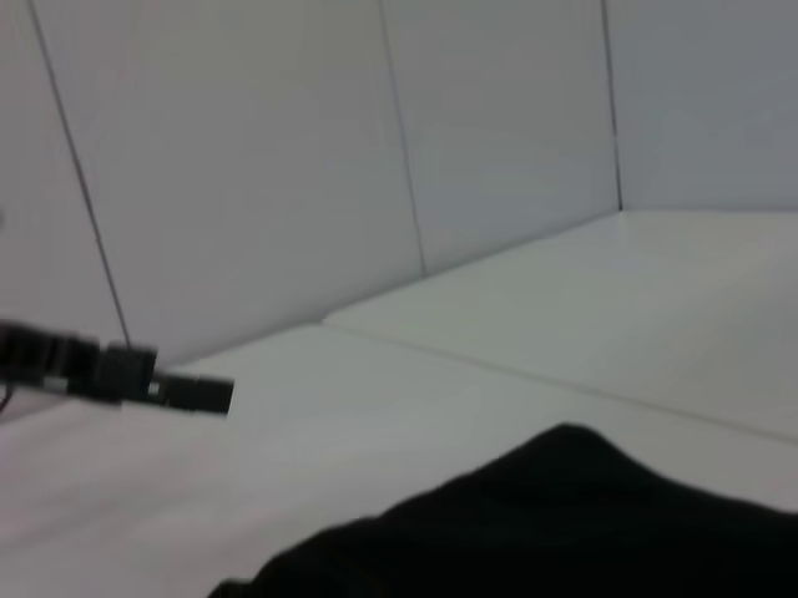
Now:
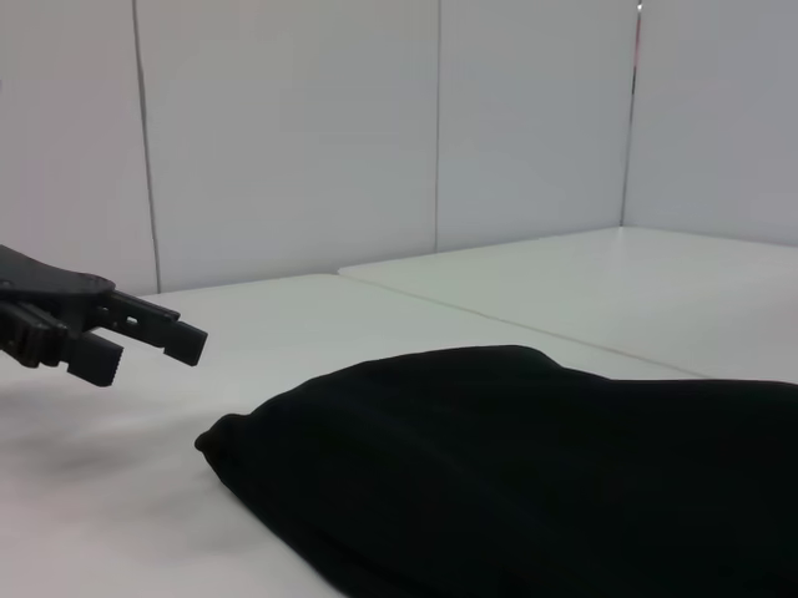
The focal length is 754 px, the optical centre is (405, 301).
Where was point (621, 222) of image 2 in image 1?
[620, 205]
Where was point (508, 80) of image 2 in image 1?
[472, 85]
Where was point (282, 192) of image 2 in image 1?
[249, 249]
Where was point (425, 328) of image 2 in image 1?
[404, 388]
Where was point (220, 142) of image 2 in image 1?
[174, 213]
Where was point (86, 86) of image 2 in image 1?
[22, 186]
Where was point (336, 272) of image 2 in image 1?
[320, 321]
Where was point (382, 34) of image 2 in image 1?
[327, 66]
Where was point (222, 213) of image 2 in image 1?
[190, 284]
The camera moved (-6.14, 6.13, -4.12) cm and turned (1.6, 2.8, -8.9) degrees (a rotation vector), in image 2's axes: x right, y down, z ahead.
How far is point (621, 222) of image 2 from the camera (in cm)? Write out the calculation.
In image 1: (620, 205)
Lens distortion: small
Without the rotation = (620, 205) rotated by (-1.6, -2.8, 8.9) degrees = (591, 258)
Parallax in y = 258 - 222 = 36 px
Pixels from centre = 258 - 301 = -43 px
Depth = (focal length * move down - pixels from centre * move ahead) / parallax = (754 * 6.13 - (-43) * (-4.12)) / 36 = (4622.02 - 177.16) / 36 = 4444.86 / 36 = 123.5 cm
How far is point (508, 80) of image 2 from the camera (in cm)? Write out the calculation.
In image 1: (472, 85)
Lens distortion: small
Without the rotation = (472, 85) rotated by (-1.6, -2.8, 8.9) degrees = (465, 118)
Parallax in x = 465 - 508 = -43 px
Pixels from centre = 465 - 405 = 60 px
Depth = (focal length * move right - pixels from centre * move ahead) / parallax = (754 * (-6.14) - 60 * (-4.12)) / (-43) = (-4629.56 - (-247.2)) / (-43) = -4382.36 / (-43) = 101.9 cm
